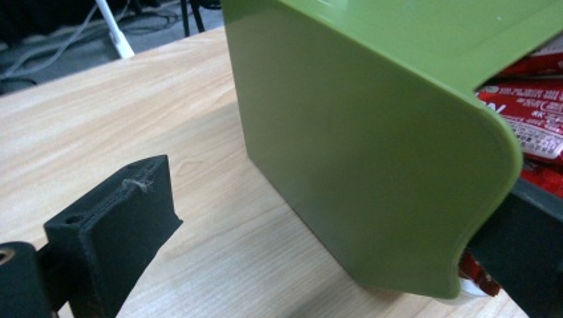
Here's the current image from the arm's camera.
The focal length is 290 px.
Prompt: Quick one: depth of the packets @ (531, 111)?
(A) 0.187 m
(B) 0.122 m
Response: B

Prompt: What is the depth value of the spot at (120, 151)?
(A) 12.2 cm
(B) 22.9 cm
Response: B

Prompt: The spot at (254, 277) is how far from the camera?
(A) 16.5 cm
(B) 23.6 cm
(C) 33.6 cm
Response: A

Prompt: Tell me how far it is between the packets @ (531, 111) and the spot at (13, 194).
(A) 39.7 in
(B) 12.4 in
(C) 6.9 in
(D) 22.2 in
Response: B

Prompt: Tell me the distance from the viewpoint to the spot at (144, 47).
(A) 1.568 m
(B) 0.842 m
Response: A

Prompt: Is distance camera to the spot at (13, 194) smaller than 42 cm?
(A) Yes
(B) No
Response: A

